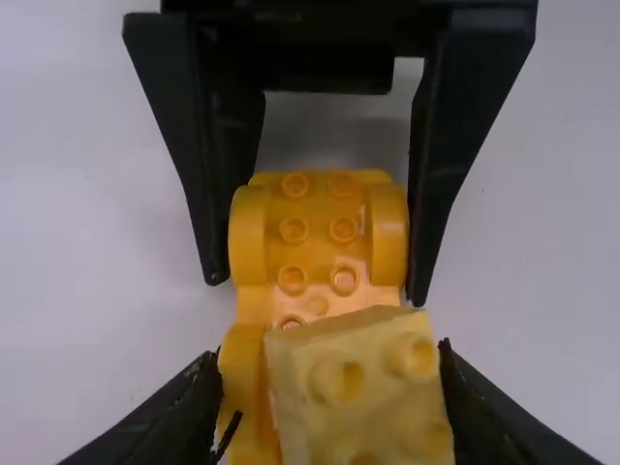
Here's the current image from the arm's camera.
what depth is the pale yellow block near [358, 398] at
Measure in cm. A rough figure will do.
The camera is 8 centimetres from the pale yellow block near [358, 398].
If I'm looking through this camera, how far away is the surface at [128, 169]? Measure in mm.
The surface at [128, 169] sits about 160 millimetres away.
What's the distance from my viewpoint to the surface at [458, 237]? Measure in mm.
The surface at [458, 237] sits about 148 millimetres away.
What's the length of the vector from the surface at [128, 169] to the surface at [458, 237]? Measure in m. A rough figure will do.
Roughly 0.14 metres in a straight line.
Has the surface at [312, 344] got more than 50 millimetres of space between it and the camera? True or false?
true
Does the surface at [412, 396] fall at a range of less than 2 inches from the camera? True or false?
false
